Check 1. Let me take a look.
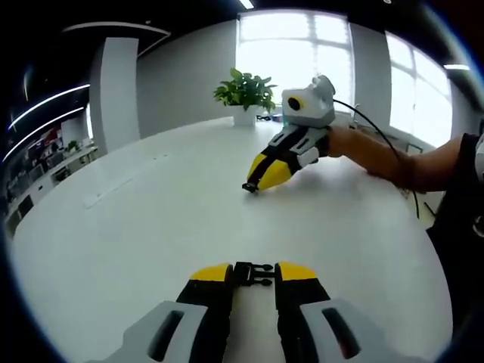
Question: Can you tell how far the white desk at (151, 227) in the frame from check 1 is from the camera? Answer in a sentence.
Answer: Along the camera's viewing axis, the white desk at (151, 227) in the frame from check 1 is 17.1 cm out.

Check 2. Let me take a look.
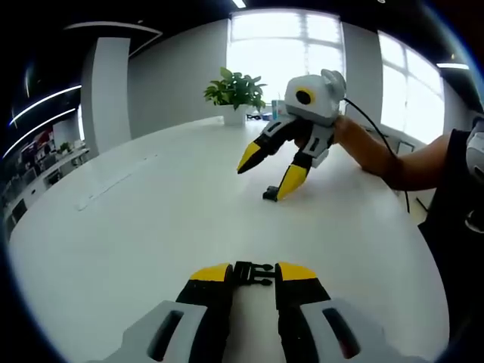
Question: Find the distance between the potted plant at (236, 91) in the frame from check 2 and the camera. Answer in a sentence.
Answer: The camera's distance to the potted plant at (236, 91) in the frame from check 2 comes out to 76.0 cm.

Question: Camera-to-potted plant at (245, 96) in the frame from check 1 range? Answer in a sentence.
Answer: The distance between the lens and the potted plant at (245, 96) in the frame from check 1 is 76.6 cm.

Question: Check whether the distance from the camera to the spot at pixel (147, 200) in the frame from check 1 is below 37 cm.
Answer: yes

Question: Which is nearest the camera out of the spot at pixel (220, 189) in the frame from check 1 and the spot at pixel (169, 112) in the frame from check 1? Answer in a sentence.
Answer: Comparing the spot at pixel (220, 189) in the frame from check 1 with the spot at pixel (169, 112) in the frame from check 1, the nearer to the camera is the spot at pixel (220, 189) in the frame from check 1.

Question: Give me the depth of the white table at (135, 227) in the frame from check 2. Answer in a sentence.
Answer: The white table at (135, 227) in the frame from check 2 appears at a camera distance of 16.4 cm.

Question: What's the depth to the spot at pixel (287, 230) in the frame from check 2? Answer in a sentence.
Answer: The z-distance from the camera to the spot at pixel (287, 230) in the frame from check 2 is 16.9 cm.

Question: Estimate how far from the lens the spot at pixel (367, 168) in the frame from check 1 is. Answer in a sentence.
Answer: Relative to the camera, the spot at pixel (367, 168) in the frame from check 1 sits at a depth of 28.6 cm.

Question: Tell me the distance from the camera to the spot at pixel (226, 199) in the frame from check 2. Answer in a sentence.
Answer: The depth of the spot at pixel (226, 199) in the frame from check 2 is 22.1 cm.

